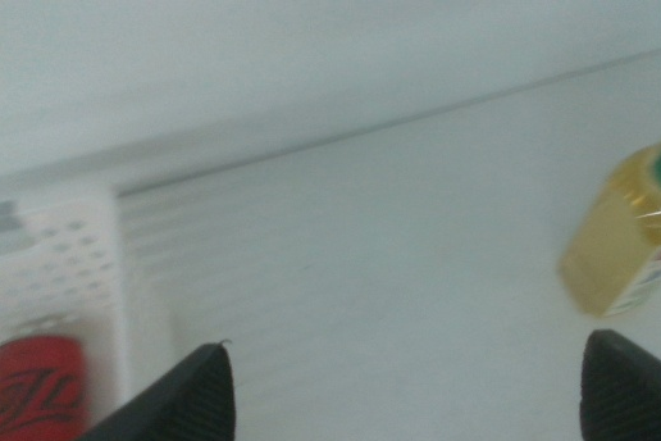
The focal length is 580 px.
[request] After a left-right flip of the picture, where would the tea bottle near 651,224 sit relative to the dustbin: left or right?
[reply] left
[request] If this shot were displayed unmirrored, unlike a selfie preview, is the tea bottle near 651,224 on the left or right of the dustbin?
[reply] right
